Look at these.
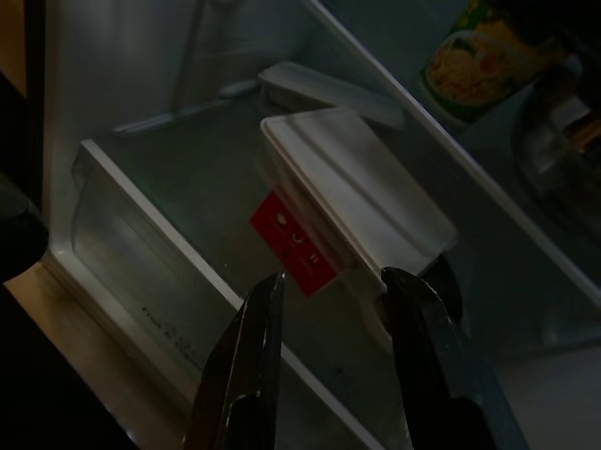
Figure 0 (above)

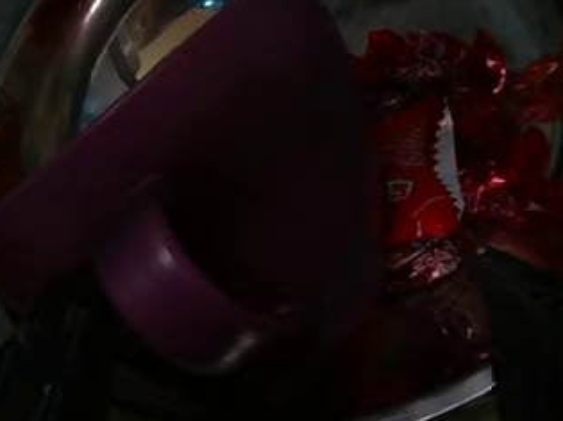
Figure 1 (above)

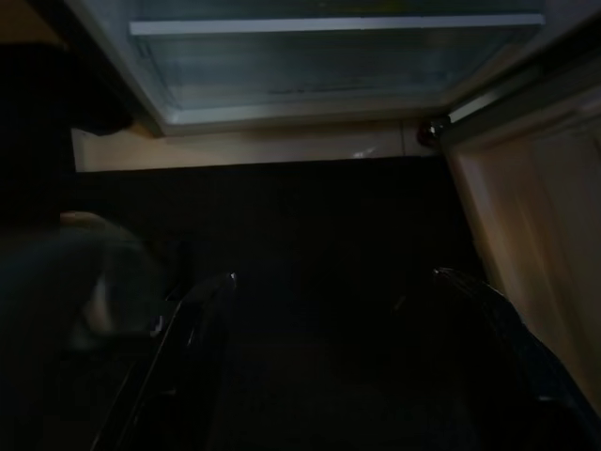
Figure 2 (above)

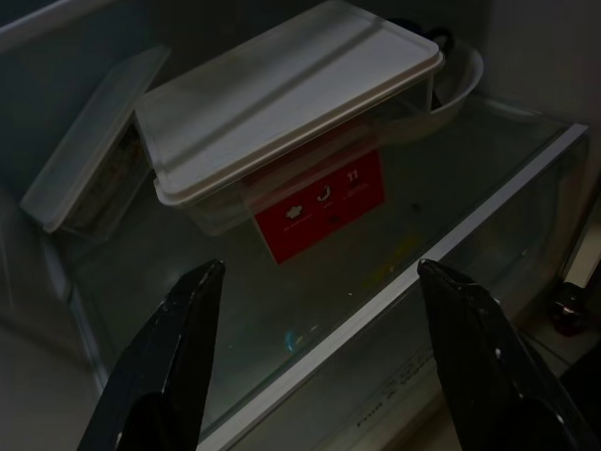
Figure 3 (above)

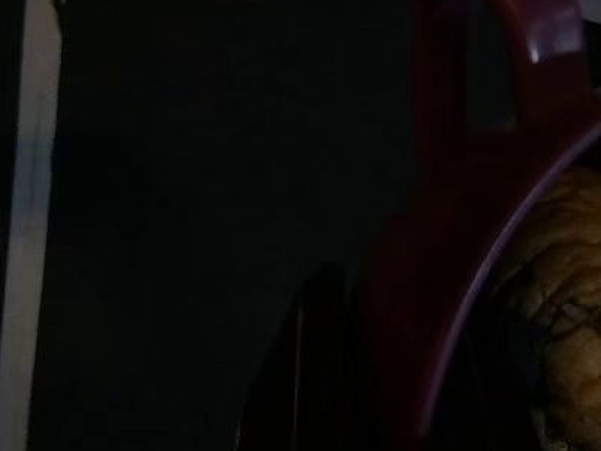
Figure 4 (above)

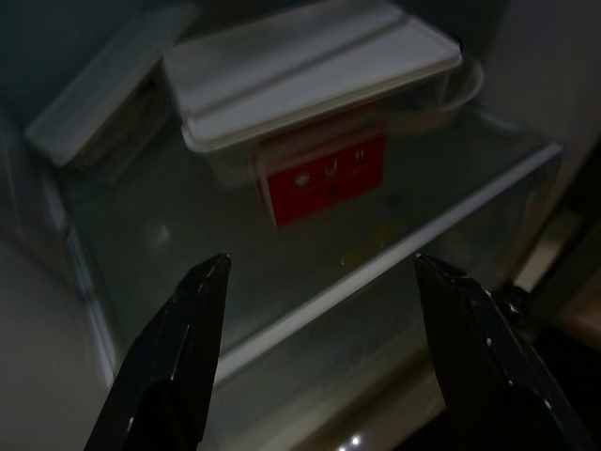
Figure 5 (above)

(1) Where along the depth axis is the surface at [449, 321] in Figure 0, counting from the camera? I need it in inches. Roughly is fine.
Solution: around 3 inches
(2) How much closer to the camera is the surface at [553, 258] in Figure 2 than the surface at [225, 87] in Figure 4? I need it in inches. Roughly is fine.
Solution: 6 inches
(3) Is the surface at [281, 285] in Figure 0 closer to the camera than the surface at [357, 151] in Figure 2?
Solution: yes
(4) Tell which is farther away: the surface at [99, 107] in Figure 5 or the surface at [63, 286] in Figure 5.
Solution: the surface at [99, 107] in Figure 5
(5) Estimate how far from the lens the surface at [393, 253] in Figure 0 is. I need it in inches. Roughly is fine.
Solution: around 13 inches
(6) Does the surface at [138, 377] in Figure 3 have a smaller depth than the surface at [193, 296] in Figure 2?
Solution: yes
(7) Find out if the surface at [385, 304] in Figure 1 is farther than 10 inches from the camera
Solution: no
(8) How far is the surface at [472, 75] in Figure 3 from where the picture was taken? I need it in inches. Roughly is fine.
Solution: around 15 inches
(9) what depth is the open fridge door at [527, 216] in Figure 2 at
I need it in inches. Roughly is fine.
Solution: around 21 inches
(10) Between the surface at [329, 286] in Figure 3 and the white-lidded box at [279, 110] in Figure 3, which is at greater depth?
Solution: the surface at [329, 286] in Figure 3
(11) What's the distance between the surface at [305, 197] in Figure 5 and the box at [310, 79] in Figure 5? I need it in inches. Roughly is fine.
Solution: around 4 inches
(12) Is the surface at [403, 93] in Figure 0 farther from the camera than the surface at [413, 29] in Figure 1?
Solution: yes
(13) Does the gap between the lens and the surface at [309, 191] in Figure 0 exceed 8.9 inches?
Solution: yes
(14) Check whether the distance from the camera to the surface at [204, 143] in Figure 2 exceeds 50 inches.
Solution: no
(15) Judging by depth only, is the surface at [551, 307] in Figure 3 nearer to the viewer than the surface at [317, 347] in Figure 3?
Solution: no
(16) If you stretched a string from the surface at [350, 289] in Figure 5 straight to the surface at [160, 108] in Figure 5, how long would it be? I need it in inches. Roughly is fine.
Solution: around 10 inches
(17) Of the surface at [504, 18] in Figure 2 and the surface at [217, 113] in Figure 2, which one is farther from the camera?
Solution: the surface at [217, 113] in Figure 2
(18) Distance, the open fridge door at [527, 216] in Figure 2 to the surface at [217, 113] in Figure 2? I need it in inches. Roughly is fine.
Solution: around 20 inches
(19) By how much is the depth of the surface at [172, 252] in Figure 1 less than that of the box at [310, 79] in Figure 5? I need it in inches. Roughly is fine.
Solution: 7 inches
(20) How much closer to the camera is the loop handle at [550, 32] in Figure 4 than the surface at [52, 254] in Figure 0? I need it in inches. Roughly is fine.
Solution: 17 inches
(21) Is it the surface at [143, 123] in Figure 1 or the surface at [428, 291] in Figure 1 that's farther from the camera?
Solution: the surface at [428, 291] in Figure 1
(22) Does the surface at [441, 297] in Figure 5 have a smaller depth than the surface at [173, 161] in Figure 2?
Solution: yes
